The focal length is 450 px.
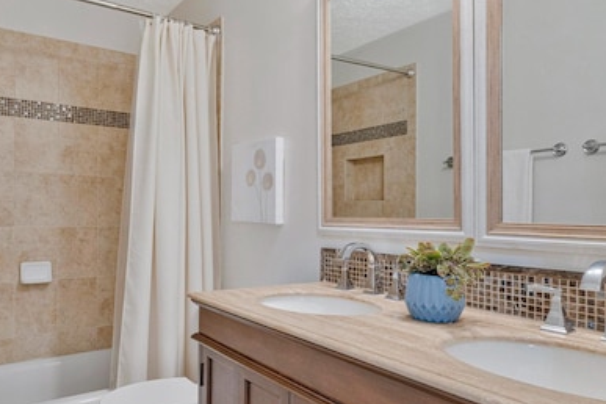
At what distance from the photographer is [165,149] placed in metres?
2.20

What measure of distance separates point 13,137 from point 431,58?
227 cm

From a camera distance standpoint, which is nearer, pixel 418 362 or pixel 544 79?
pixel 418 362

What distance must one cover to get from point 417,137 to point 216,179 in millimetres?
1229

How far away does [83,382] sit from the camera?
2532 millimetres

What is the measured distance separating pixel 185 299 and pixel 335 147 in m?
1.13

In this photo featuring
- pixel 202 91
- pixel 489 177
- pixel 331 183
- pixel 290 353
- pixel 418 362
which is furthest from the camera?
pixel 202 91

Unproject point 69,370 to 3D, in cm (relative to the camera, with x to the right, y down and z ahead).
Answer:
(-138, 100, 248)

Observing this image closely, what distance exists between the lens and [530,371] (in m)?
1.01

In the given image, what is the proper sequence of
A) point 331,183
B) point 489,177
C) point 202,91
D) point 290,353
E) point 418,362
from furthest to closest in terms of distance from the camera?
point 202,91
point 331,183
point 489,177
point 290,353
point 418,362

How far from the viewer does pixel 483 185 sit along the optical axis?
1.29 meters

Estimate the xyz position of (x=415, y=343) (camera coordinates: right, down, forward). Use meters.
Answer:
(0.22, 0.29, 0.94)

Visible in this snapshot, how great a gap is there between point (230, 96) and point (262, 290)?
46.9 inches

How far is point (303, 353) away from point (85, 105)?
234 cm

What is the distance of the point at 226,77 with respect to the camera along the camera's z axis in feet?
7.72

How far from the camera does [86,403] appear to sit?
1.95 metres

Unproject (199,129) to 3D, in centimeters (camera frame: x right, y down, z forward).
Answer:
(-55, -38, 232)

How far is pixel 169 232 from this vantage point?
2175 mm

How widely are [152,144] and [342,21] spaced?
1053 millimetres

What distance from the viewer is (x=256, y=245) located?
2142 millimetres

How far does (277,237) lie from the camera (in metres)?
2.00

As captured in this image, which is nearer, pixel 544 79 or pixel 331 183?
pixel 544 79

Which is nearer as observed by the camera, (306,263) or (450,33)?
(450,33)
